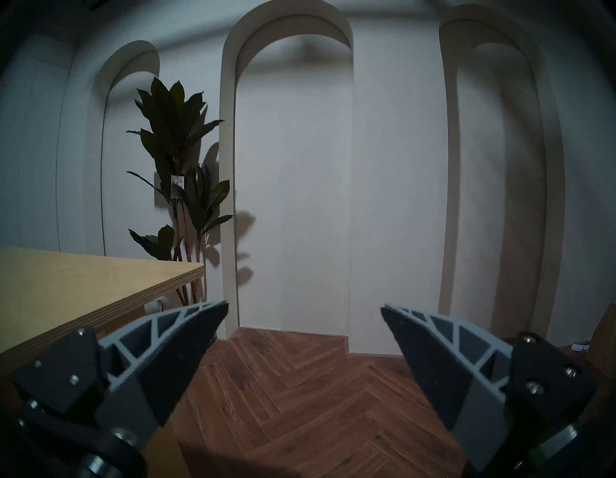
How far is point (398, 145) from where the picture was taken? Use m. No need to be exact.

1.2 metres

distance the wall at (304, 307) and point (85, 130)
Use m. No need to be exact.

2.2 metres

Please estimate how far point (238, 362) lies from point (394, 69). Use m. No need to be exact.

1.8 metres

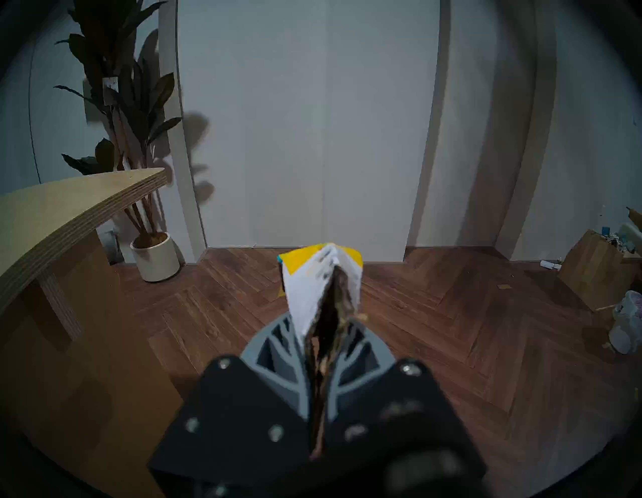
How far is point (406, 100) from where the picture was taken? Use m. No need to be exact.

1.1 metres

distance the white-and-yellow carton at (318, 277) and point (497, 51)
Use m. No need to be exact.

1.8 metres

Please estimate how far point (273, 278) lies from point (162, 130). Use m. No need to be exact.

0.9 metres

